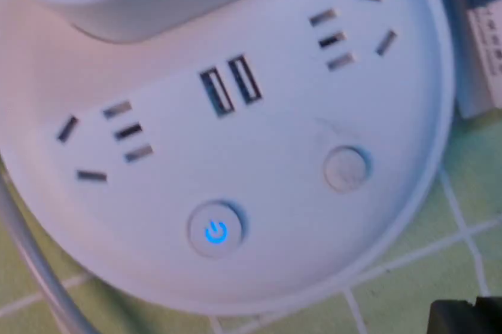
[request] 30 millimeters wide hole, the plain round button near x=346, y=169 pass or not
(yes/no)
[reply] yes
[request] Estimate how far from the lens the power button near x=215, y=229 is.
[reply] roughly 155 millimeters
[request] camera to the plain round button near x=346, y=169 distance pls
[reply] roughly 158 millimeters
